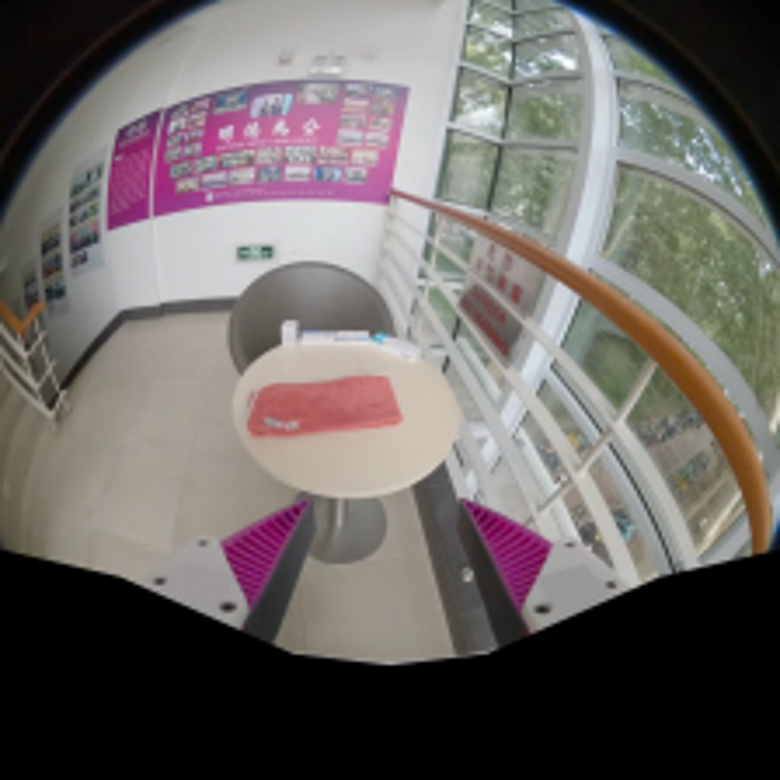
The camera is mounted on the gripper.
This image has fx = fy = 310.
Q: Okay, and how long is the pink-red towel (cm)?
A: 35.6 centimetres.
